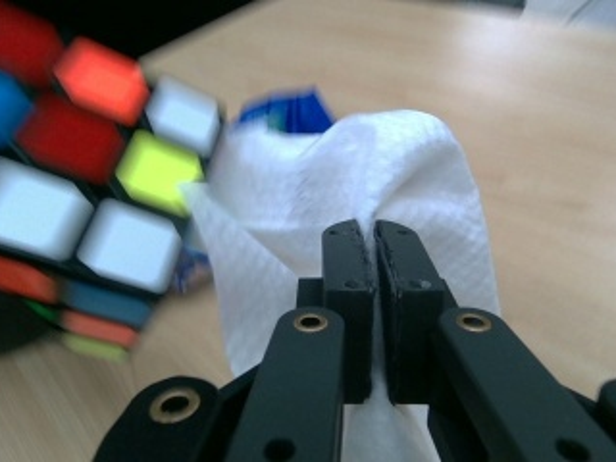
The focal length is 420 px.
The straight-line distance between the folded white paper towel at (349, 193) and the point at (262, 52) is 38.0 cm.
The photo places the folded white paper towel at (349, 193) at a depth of 12.5 cm.
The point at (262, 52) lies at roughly 45.3 cm from the camera.
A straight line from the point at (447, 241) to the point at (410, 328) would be 6.4 cm long.
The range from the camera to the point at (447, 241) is 13.0 cm.
